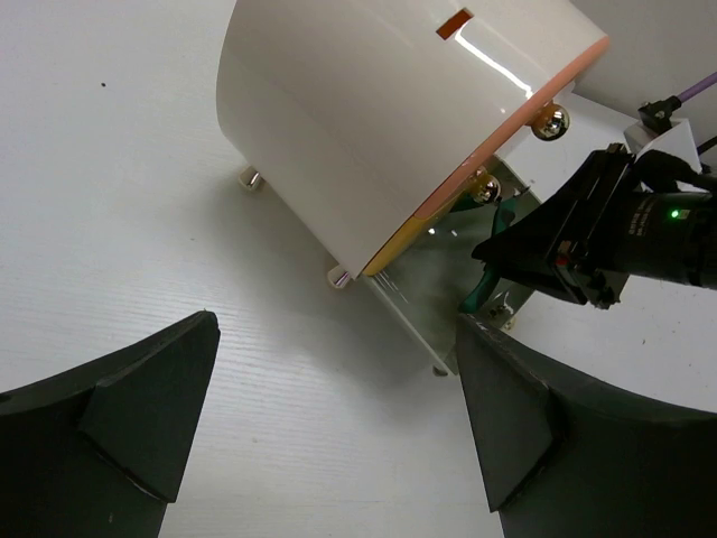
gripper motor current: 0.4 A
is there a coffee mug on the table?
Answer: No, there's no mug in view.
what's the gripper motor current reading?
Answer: The gripper motor current reads 0.4 A.
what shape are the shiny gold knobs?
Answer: They're round, like small balls.
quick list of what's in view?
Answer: White rounded container, black grippers, green object, white tabletop
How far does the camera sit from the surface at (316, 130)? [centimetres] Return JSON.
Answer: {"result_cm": 25.5}
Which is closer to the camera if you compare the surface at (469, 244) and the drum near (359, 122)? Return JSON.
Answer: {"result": "drum near (359, 122)"}
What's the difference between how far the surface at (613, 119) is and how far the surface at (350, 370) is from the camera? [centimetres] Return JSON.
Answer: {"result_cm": 33.1}
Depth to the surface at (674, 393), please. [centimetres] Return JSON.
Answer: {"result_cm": 52.1}
